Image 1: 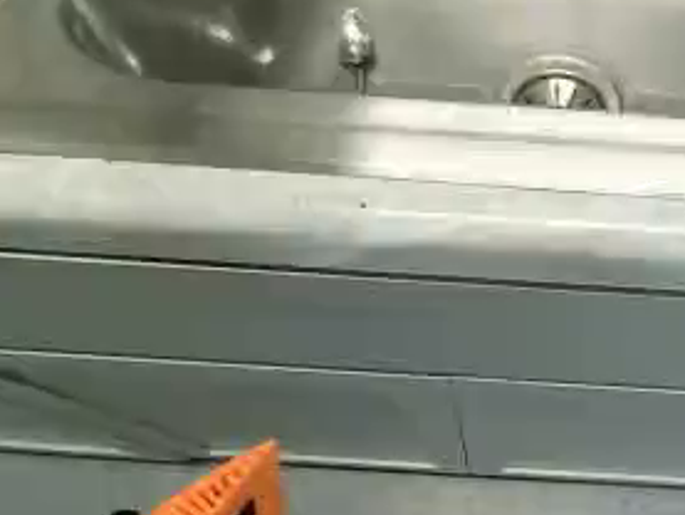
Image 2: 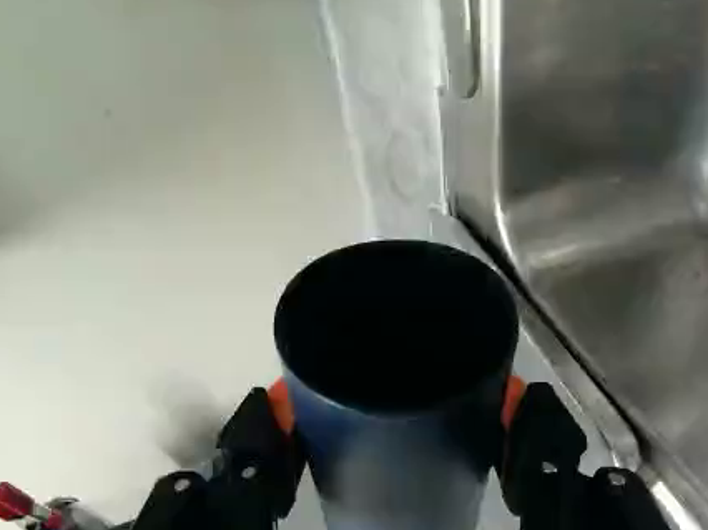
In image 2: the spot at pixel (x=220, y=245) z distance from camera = 48.7 cm
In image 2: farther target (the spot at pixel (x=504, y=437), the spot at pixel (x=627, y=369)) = the spot at pixel (x=627, y=369)
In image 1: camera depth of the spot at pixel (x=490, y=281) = 24.9 cm
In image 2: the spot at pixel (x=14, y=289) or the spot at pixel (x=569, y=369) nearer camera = the spot at pixel (x=569, y=369)
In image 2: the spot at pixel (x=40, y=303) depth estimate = 48.5 cm
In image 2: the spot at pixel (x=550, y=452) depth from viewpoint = 11.1 cm
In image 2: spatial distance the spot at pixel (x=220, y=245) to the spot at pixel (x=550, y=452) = 43.9 cm
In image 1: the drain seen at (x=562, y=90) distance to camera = 53.6 cm
